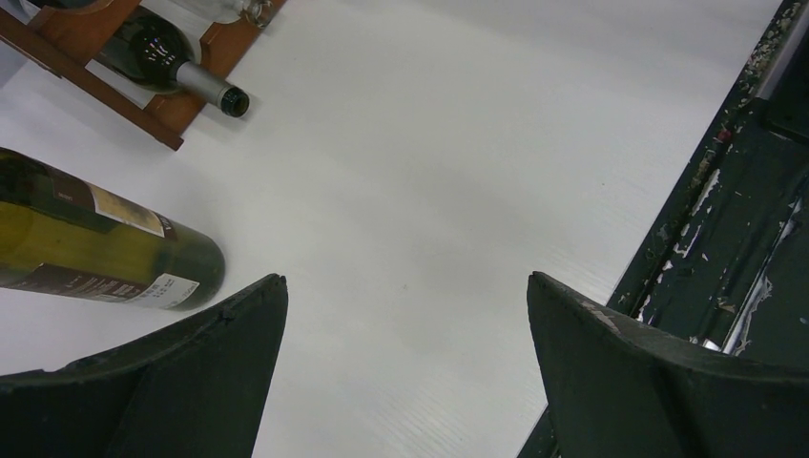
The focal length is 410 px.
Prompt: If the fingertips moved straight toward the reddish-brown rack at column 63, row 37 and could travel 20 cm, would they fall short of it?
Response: Yes.

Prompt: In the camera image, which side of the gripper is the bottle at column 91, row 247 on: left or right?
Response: Left.

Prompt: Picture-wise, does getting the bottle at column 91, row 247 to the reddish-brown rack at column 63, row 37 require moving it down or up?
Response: Up.

